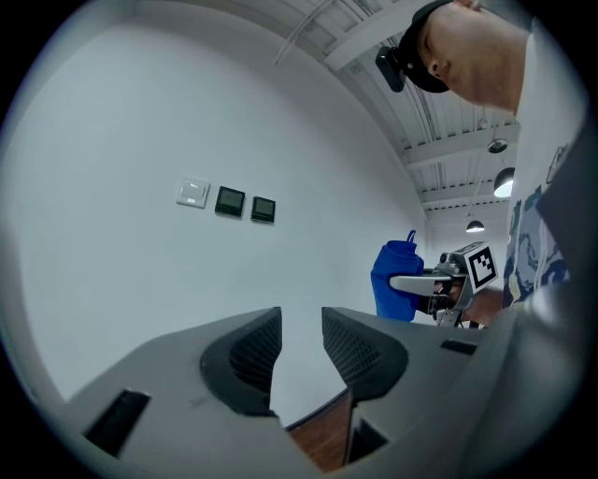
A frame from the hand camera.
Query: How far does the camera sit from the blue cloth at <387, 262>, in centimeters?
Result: 20.6
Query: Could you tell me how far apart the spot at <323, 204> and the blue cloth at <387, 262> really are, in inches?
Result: 20.5
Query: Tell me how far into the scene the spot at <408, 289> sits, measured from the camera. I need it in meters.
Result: 0.187
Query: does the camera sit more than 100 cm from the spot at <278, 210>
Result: no
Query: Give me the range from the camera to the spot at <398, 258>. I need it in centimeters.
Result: 19.6
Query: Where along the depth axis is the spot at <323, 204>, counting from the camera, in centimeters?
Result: 68.3
